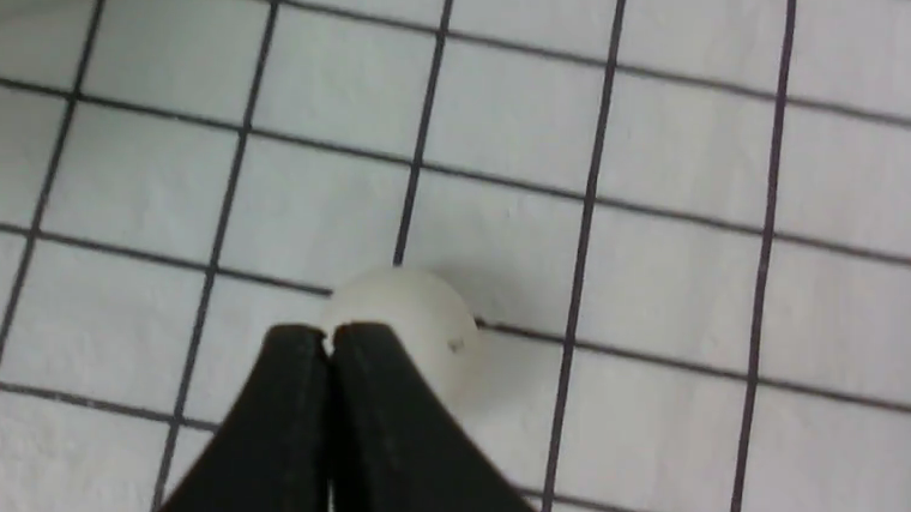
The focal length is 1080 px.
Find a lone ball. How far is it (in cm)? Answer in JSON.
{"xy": [429, 319], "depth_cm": 24.2}
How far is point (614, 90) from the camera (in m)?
0.244
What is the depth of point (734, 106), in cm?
24.5
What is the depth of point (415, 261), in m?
0.243
